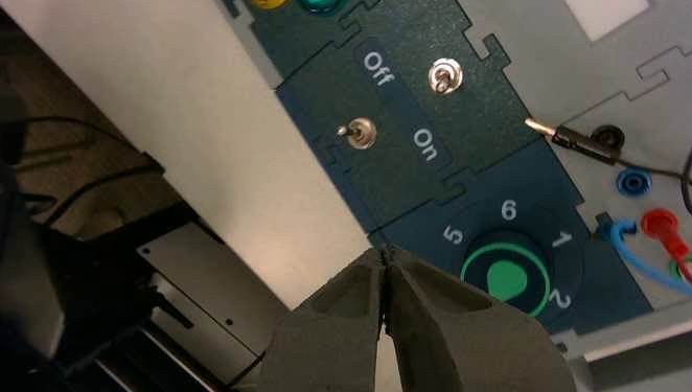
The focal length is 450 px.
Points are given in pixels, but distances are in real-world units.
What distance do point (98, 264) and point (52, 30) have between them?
0.24 m

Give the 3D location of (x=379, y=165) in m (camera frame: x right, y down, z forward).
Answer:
(0.019, -0.017, 0.248)

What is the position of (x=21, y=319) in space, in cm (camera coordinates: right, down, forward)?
(-27.3, 10.4, 38.3)

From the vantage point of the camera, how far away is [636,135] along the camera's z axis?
0.20m

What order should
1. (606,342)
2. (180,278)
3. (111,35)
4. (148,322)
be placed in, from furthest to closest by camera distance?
(180,278) > (148,322) > (111,35) > (606,342)

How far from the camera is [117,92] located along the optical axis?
41.8cm

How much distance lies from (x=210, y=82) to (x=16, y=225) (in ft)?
0.62

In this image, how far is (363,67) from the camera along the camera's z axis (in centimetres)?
23.6

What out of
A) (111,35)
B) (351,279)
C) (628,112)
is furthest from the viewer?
(111,35)

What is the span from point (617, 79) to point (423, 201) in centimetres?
10.9

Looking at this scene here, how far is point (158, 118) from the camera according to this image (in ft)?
1.33

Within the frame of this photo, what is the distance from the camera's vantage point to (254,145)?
372mm

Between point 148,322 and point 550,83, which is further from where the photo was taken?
point 148,322

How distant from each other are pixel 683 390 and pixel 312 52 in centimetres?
25.8

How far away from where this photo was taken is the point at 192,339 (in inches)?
19.87

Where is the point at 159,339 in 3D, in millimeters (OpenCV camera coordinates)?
(-192, 147, 466)

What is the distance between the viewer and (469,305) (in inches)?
3.59

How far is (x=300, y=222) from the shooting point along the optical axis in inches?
14.69

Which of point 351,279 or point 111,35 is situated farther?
point 111,35

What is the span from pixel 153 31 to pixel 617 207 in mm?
374

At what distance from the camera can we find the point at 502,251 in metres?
0.22

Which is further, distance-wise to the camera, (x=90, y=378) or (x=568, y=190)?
(x=90, y=378)

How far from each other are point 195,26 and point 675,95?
1.096 ft
